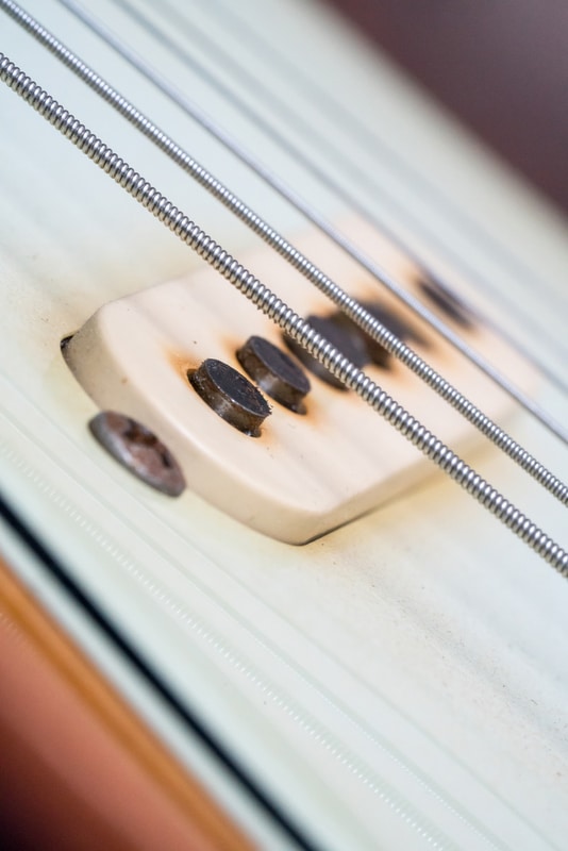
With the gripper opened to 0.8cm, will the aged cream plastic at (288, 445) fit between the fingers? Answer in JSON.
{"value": false}
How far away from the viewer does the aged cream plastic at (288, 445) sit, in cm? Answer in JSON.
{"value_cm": 9.8}
